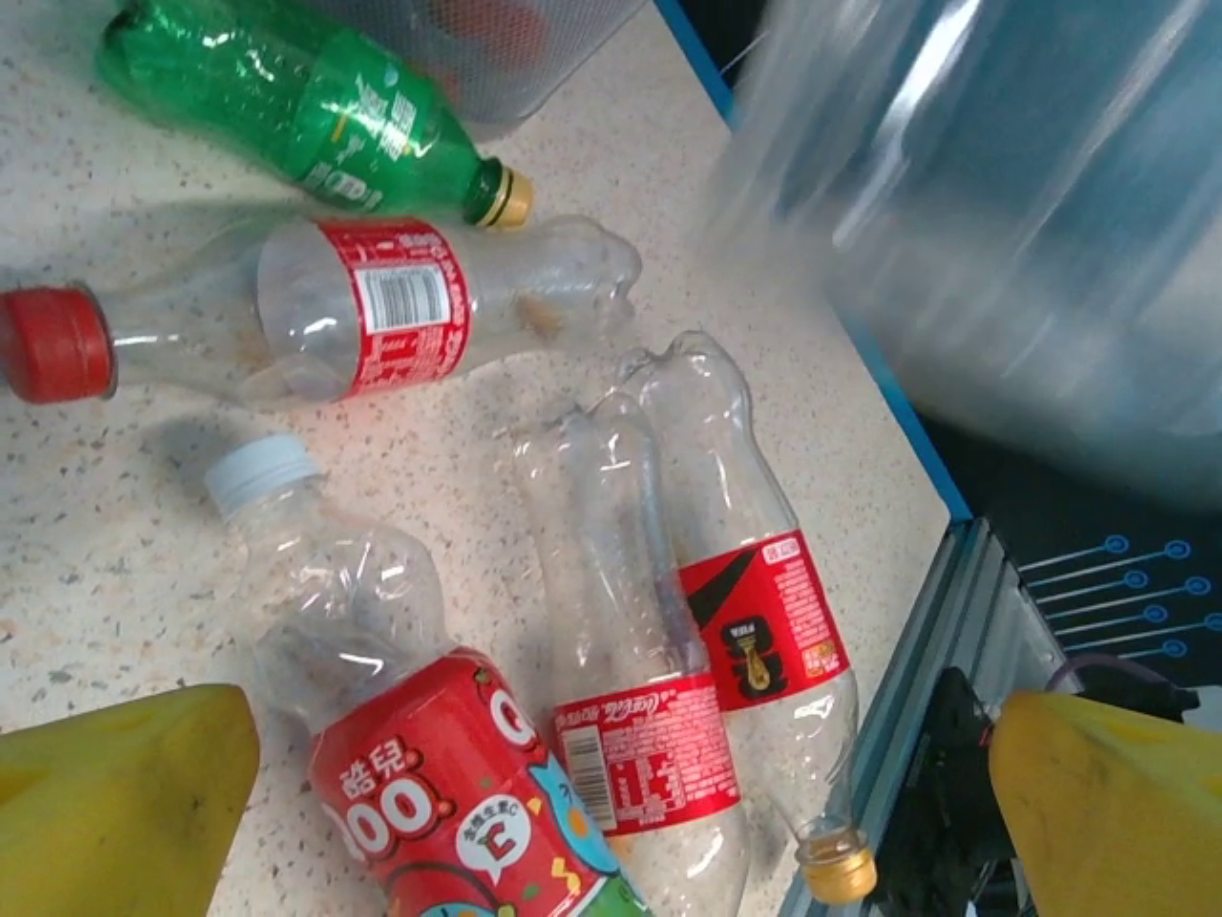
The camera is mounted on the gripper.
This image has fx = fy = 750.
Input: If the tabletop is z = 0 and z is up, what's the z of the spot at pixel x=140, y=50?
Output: 3.5cm.
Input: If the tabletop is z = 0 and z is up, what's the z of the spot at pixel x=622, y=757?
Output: 4.7cm.
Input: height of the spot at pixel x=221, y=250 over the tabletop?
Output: 4.3cm.
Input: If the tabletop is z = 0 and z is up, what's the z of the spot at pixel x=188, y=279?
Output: 3.9cm.
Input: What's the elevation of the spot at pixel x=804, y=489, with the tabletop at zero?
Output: 0.0cm.
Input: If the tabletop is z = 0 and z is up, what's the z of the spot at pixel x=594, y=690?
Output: 4.0cm.
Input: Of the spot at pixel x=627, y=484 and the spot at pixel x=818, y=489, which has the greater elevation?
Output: The spot at pixel x=627, y=484.
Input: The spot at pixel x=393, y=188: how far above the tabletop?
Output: 3.5cm.
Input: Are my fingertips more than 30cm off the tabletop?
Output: Nope.
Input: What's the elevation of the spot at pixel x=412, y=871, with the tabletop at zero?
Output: 4.7cm.
